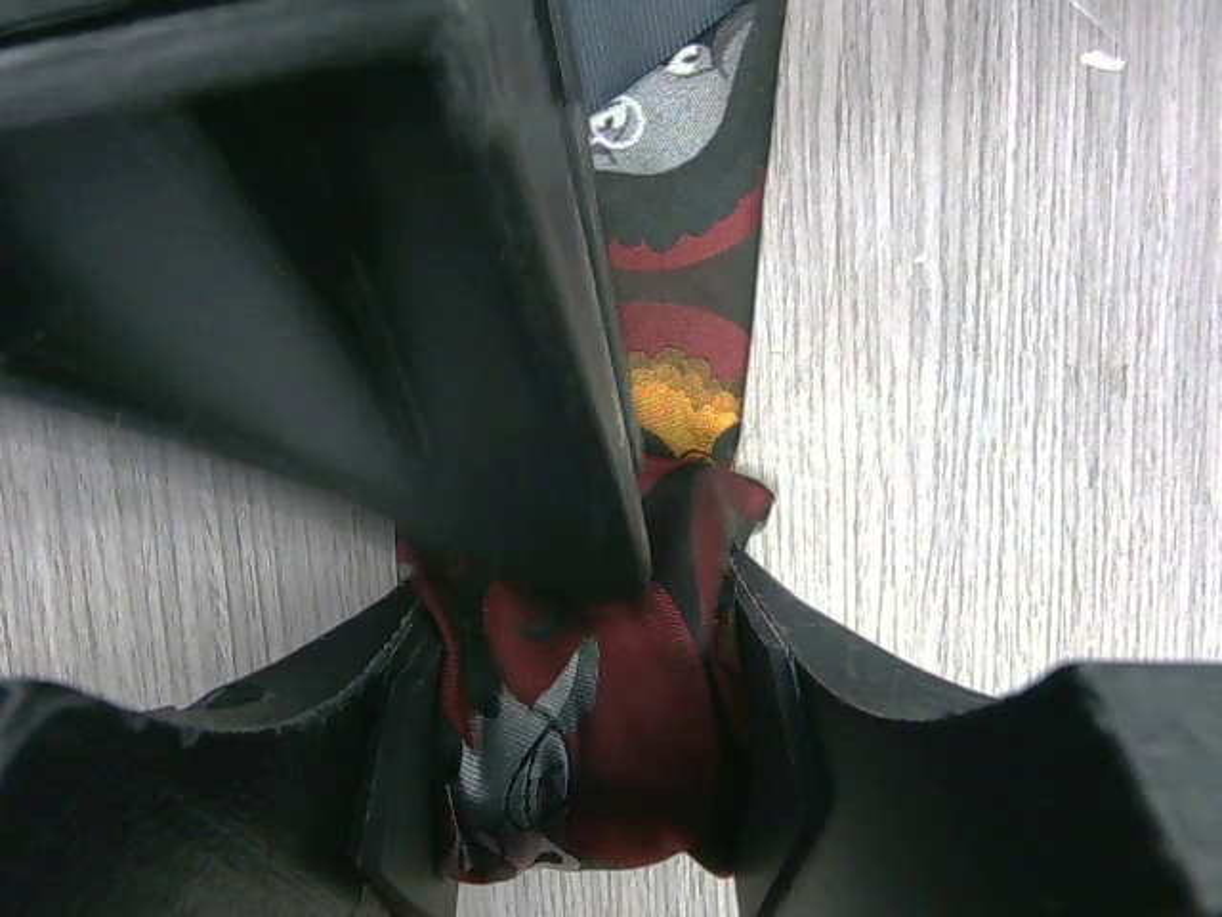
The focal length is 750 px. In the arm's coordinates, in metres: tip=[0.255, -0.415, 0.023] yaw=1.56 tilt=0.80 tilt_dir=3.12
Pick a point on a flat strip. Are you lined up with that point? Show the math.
Flat strip: at (678, 230)
Going straight down, the gripper lands at: (595, 554)
Gap right in the image: about 0.017 m
Gap up in the image: about 0.065 m
Image right, in the arm's axes = (cos(yaw), sin(yaw)) = (cos(1.56), sin(1.56)) = (0.011, 1.000)
Image up, in the arm's axes = (-sin(yaw), cos(yaw)) = (-1.000, 0.011)
Move = gap right * image right + gap up * image up = 0.017 * (0.011, 1.000) + 0.065 * (-1.000, 0.011) = (-0.065, 0.018) m
New position = tip + move = (0.255, -0.415) + (-0.065, 0.018) = (0.190, -0.397) m
Distance to move = sqrt((-0.065)^2 + 0.018^2) = 0.067 m
Lined up (within 0.02 m)? 0.067 >= 0.02, so no
